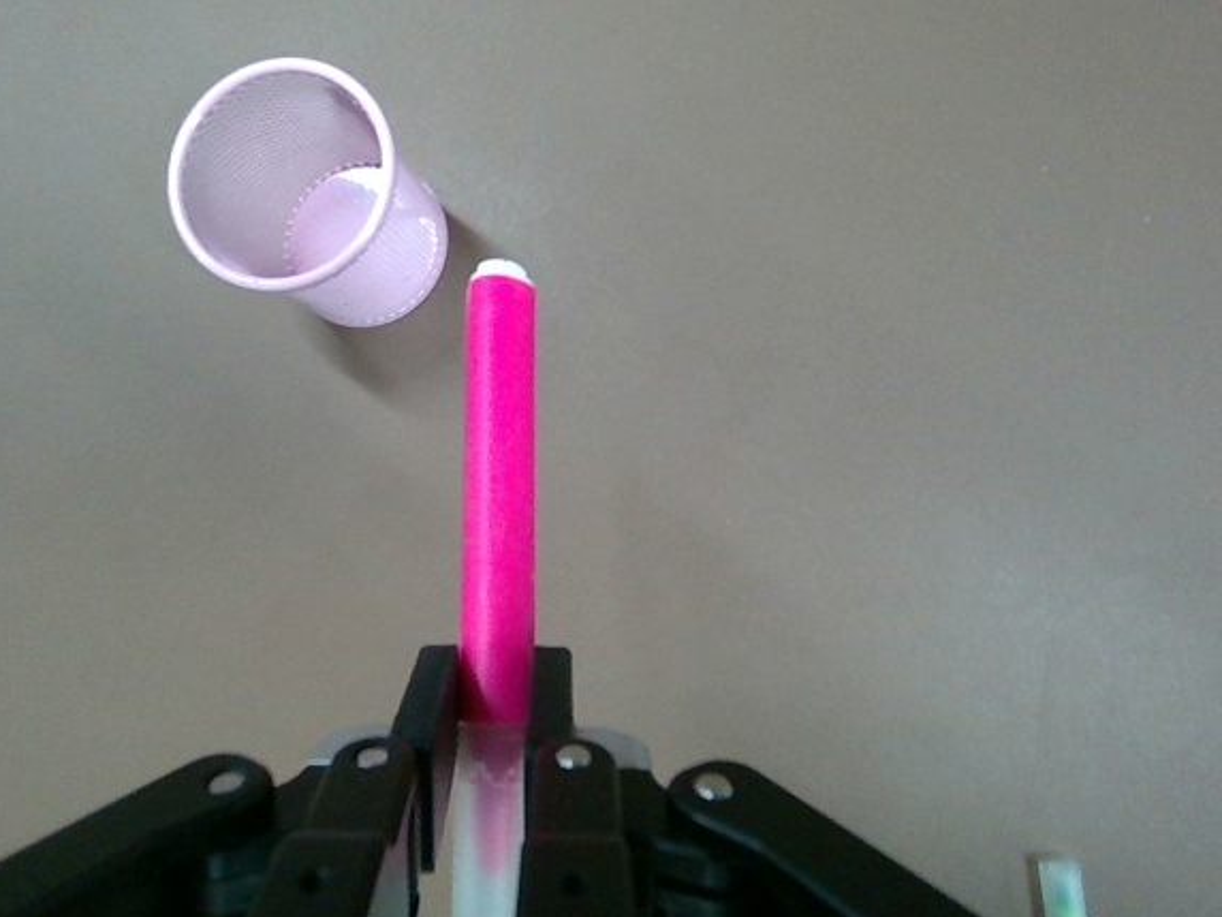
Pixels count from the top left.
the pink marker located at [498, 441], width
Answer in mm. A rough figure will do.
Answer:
14 millimeters.
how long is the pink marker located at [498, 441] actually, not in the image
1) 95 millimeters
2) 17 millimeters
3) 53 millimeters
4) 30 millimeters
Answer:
1)
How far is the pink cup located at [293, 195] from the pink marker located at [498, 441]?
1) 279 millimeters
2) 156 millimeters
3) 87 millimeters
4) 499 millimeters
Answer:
1)
